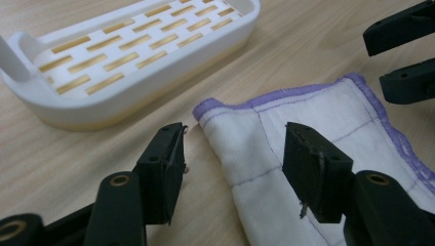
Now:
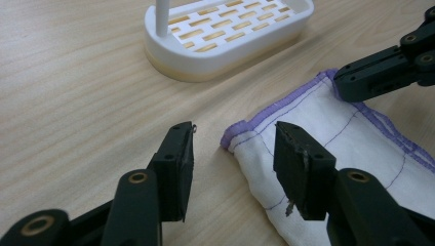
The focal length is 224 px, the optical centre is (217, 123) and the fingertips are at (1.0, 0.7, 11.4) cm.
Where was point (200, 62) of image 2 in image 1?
[88, 109]
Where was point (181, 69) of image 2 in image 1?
[62, 120]
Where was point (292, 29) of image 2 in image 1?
[236, 37]
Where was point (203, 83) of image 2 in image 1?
[107, 130]
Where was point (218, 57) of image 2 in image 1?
[119, 96]
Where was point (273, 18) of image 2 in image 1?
[210, 26]
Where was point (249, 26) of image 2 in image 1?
[175, 40]
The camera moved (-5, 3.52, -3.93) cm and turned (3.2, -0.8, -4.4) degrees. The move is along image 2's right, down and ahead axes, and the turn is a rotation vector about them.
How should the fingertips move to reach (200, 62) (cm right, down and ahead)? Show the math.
In image 1: (88, 109)
Lens distortion: small
With the camera's turn undone = (88, 109) rotated by (-3.2, 0.8, 4.4) degrees = (93, 112)
Shift in x = 93 − 200 = -107 px
Pixels from centre = 93 − 217 = -124 px
Depth = (focal length × move right − pixels from centre × move ahead) / shift = (224 × (-5) − (-124) × (-3.93)) / (-107) = (-1120 − 487.32) / (-107) = -1607.32 / (-107) = 15.0 cm
Right of the camera = (x − centre x) × depth / focal length = (200 − 217) × 15.0 / 224 = -1.1 cm
Down from the camera = (y − centre y) × depth / focal length = (62 − 123) × 15.0 / 224 = -4.1 cm
From the fingertips = (right, down, depth) − fingertips = (-1.1, -4.1, 15.0) − (1.0, 0.7, 11.4) = (-2.1, -4.8, 3.6) cm
Between the fingers? no
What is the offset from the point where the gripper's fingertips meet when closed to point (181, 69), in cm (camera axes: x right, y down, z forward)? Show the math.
In image 1: (62, 120)
Lens distortion: small
With the camera's turn undone = (62, 120) rotated by (-3.2, 0.8, 4.4) degrees = (67, 121)
Shift in x = 67 − 181 = -114 px
Pixels from centre = 67 − 217 = -150 px
Depth = (focal length × move right − pixels from centre × move ahead) / shift = (224 × (-5) − (-150) × (-3.93)) / (-114) = (-1120 − 589.5) / (-114) = -1709.5 / (-114) = 15.0 cm
Right of the camera = (x − centre x) × depth / focal length = (181 − 217) × 15.0 / 224 = -2.4 cm
Down from the camera = (y − centre y) × depth / focal length = (69 − 123) × 15.0 / 224 = -3.6 cm
From the fingertips = (right, down, depth) − fingertips = (-2.4, -3.6, 15.0) − (1.0, 0.7, 11.4) = (-3.4, -4.3, 3.6) cm
Between the fingers? no
